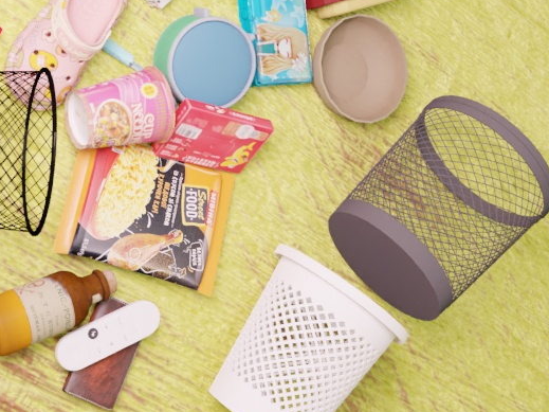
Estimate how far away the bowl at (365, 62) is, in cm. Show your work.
Edges: (362, 15), (362, 123)
True size ≈ 15.2 cm
Apparent size = 123 - 15 = 108 px
Focal length ≈ 970 px
Distance = focal length × true size / apparent size = 970 × 15.2 / 108 = 136.5 cm
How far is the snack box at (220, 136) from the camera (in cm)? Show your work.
Edges: (176, 114), (269, 137)
True size ≈ 12.1 cm
Apparent size = √((269 - 176)² + (137 - 114)²) = 96 px
Distance = focal length × true size / apparent size = 970 × 12.1 / 96 = 122.3 cm
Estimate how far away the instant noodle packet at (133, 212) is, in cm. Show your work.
Edges: (68, 190), (224, 235)
True size ≈ 20.2 cm
Apparent size = √((224 - 68)² + (235 - 190)²) = 162 px
Distance = focal length × true size / apparent size = 970 × 20.2 / 162 = 121.0 cm
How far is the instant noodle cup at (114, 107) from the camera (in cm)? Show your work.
Edges: (68, 133), (174, 99)
True size ≈ 13.4 cm
Apparent size = √((174 - 68)² + (133 - 99)²) = 111 px
Distance = focal length × true size / apparent size = 970 × 13.4 / 111 = 117.1 cm
